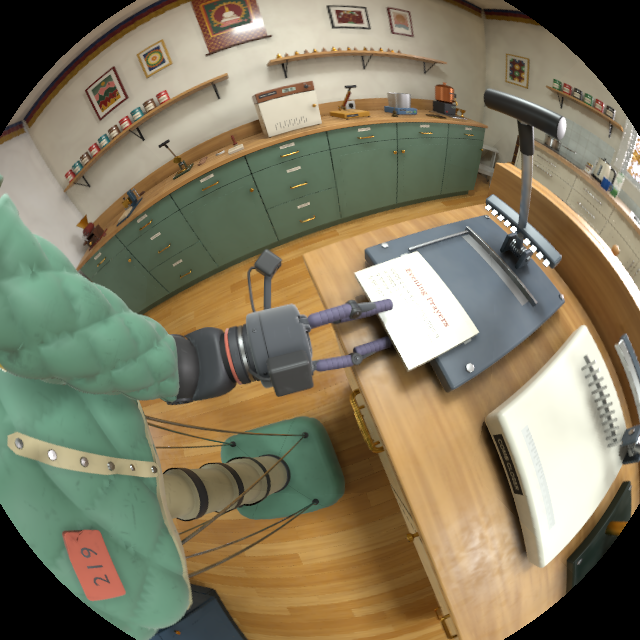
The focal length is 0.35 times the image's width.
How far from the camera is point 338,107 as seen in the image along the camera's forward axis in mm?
1150

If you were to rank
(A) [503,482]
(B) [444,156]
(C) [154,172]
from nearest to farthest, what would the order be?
(A) [503,482] < (C) [154,172] < (B) [444,156]

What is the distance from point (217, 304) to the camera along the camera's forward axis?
1.552 metres

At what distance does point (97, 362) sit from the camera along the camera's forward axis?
3.17 inches

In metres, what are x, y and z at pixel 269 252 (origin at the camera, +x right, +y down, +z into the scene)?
(-0.055, -0.073, 0.230)

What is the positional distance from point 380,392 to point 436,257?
0.215 metres

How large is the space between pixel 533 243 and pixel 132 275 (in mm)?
2119

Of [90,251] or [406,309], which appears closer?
[406,309]

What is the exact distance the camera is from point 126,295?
1.404m

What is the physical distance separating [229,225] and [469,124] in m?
2.147

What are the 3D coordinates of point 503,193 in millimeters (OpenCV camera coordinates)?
(422, -291, 327)

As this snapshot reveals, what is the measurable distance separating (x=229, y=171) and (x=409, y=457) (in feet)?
4.957

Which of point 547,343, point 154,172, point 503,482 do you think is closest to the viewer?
point 503,482

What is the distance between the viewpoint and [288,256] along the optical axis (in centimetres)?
166.1

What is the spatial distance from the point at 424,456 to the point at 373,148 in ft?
5.545

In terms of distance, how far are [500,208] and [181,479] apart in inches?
29.24

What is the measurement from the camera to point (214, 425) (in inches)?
43.02

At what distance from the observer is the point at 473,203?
5.573 feet

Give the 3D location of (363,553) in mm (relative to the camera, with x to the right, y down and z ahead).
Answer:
(209, 1121, 626)

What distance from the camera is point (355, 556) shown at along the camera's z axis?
0.622 metres

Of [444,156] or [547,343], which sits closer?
[547,343]

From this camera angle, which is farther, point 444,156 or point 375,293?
point 444,156

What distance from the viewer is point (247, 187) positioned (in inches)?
47.07
